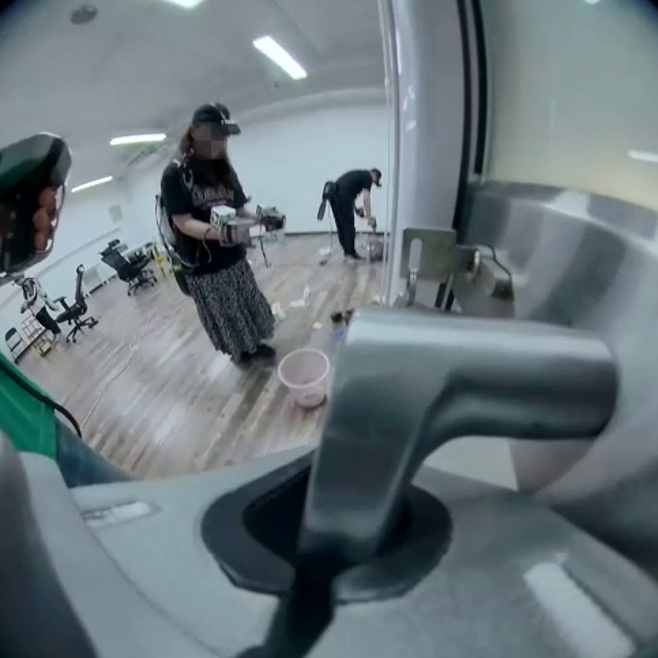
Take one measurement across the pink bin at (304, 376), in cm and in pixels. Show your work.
Real size ≈ 36.9 cm
Opposite edges: (304, 346), (304, 408)
Size in the image = 408 - 346 = 62 px
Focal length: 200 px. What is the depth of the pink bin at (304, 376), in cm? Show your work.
Distance from the camera = focal length · real size / size in the image = 200 · 36.9 / 62 = 119.0 cm
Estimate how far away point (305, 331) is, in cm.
175.1
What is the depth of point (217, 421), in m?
1.159
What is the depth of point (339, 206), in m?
2.377
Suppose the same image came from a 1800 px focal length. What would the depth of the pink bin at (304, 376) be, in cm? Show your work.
Distance from the camera = focal length · real size / size in the image = 1800 · 36.9 / 62 = 1071.3 cm
